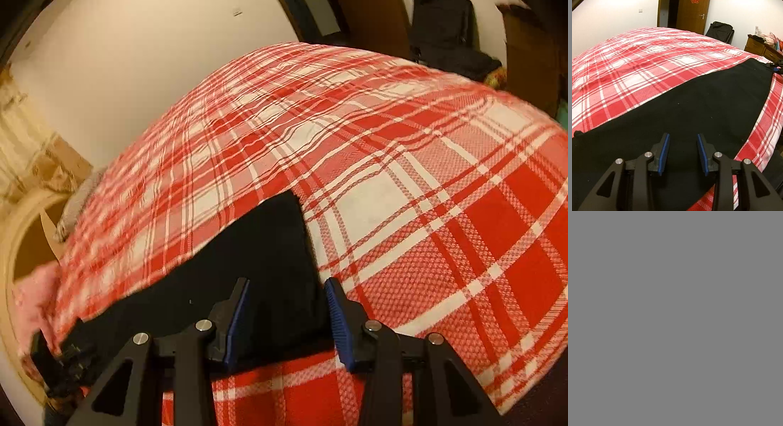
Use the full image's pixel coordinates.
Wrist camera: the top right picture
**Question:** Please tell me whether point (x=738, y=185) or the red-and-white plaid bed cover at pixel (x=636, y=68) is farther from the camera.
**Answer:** the red-and-white plaid bed cover at pixel (x=636, y=68)

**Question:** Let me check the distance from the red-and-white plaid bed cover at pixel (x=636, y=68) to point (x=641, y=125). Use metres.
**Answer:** 0.191 metres

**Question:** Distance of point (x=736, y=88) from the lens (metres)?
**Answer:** 0.197 metres

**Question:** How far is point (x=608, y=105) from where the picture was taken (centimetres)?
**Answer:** 15.4 centimetres

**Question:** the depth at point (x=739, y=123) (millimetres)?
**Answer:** 146 millimetres

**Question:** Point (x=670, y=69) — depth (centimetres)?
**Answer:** 24.3 centimetres

